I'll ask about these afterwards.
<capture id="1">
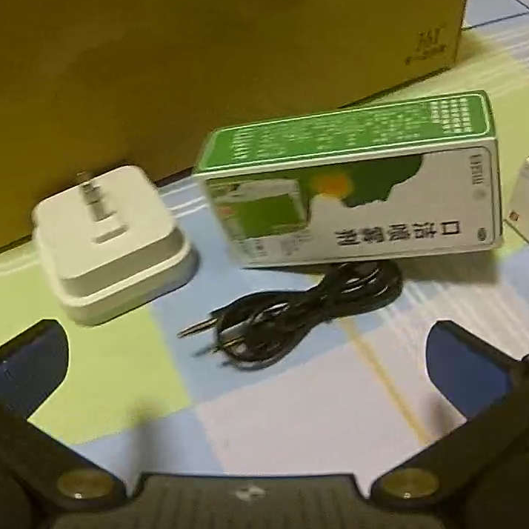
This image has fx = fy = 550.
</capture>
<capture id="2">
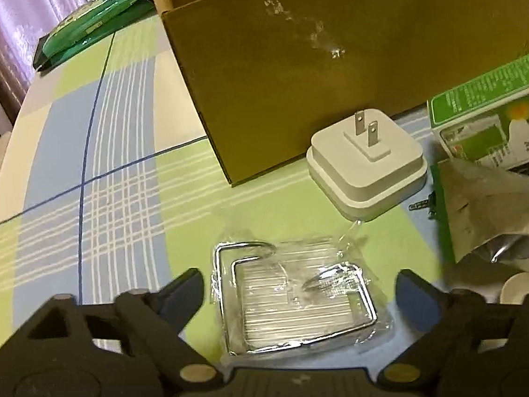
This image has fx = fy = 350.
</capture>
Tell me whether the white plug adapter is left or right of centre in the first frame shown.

left

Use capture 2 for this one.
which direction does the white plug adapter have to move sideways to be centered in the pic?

left

